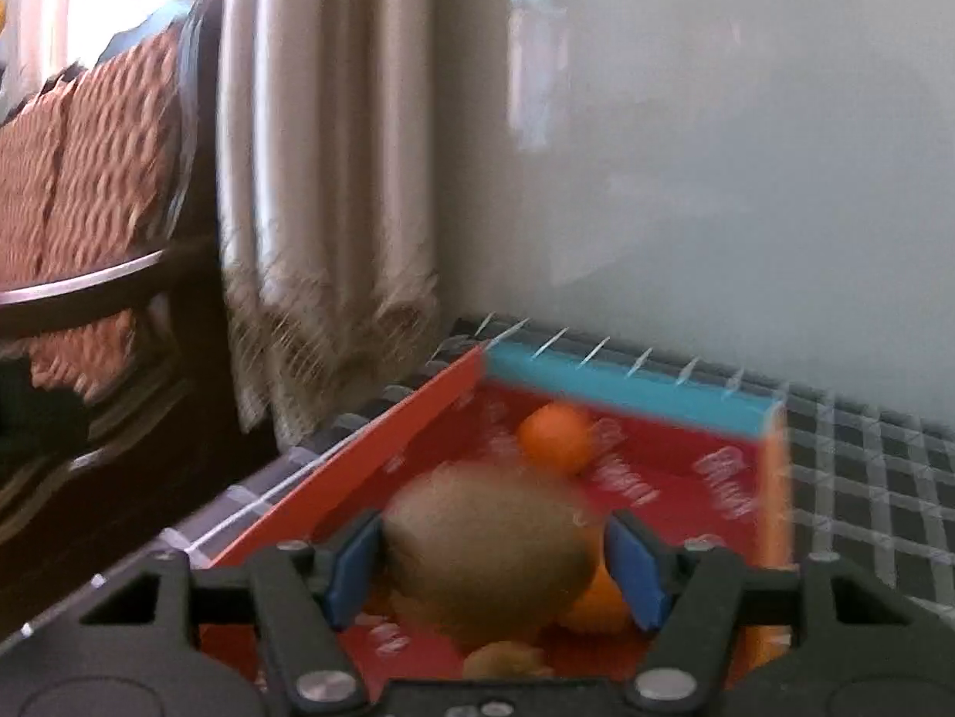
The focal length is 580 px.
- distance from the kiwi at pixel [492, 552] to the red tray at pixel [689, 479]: 204 mm
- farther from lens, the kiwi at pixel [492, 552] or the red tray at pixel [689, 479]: the red tray
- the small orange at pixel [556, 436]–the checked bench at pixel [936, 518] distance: 245 mm
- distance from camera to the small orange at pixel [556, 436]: 288 mm
